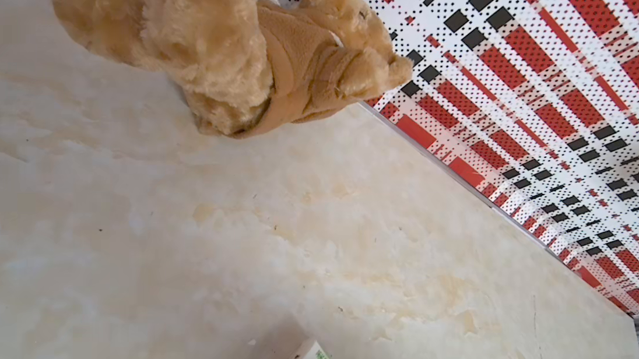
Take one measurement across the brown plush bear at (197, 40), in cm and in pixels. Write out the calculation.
True span ≈ 29.9 cm
Opposite edges: (60, 20), (410, 71)
Span in the image = √((410 - 60)² + (71 - 20)²) = 354 px
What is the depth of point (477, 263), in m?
0.560
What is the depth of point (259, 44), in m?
0.274
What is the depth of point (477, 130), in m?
0.579
